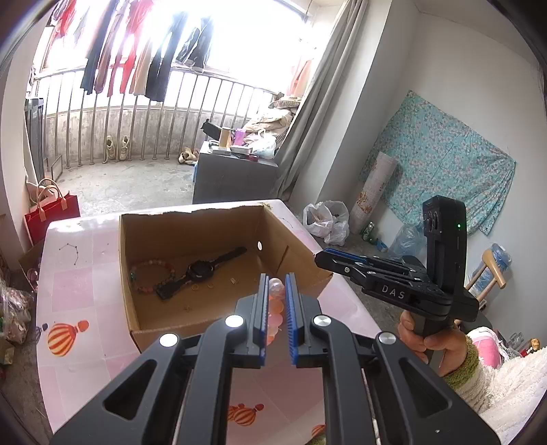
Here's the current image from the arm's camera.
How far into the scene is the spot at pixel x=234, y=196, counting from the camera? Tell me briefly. 4.8 feet from the camera.
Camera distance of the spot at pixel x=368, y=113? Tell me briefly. About 4.5 feet.
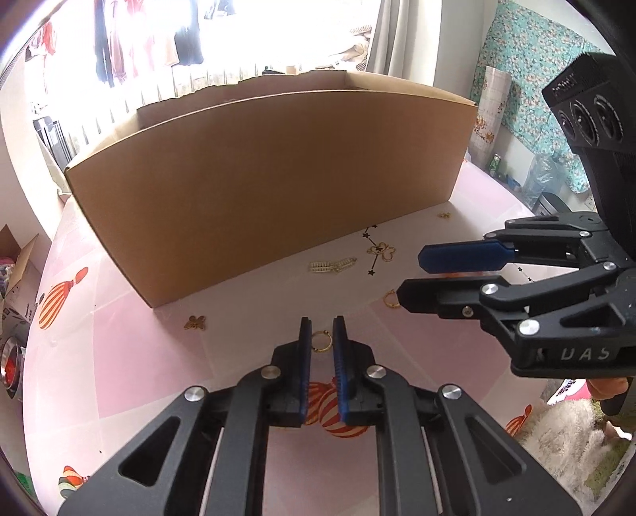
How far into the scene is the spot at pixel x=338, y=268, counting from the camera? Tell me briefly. 0.5 feet from the camera.
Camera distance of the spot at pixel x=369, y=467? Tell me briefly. About 0.3 feet.
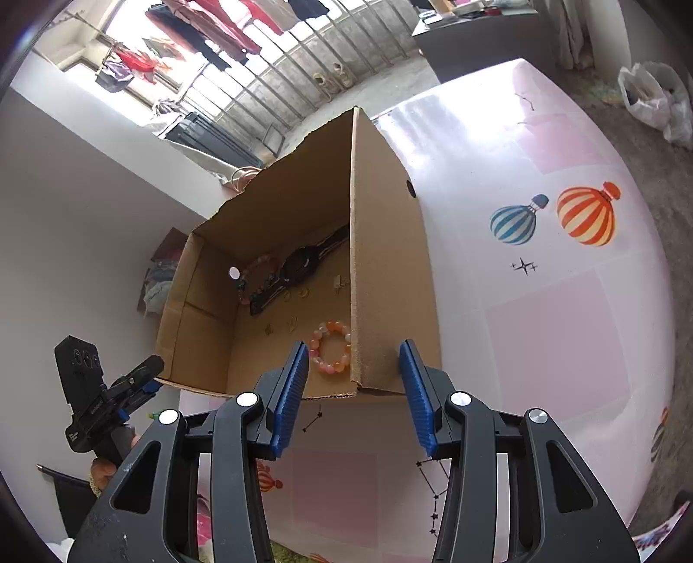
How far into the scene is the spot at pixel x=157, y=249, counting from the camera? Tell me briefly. 3.7 feet from the camera.
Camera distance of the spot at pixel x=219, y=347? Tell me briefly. About 1.1 feet.
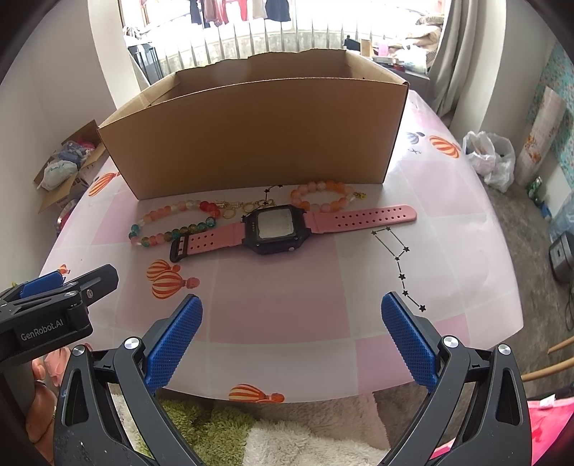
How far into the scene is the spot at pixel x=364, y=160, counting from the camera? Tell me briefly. 0.6 feet from the camera.
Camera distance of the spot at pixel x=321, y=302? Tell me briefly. About 0.5 feet.
